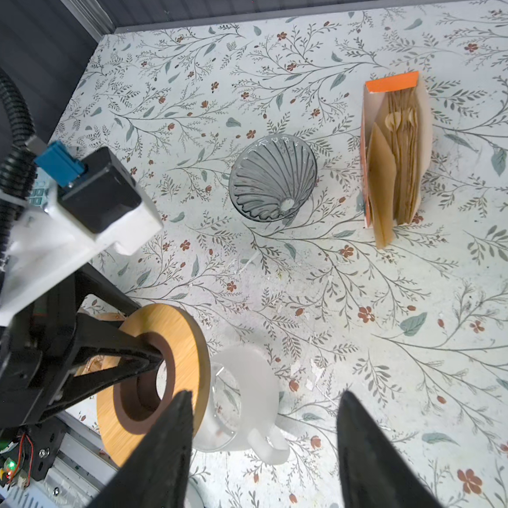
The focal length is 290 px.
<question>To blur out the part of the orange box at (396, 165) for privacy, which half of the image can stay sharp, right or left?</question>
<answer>Left.</answer>
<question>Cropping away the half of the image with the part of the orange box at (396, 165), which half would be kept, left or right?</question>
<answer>Left.</answer>
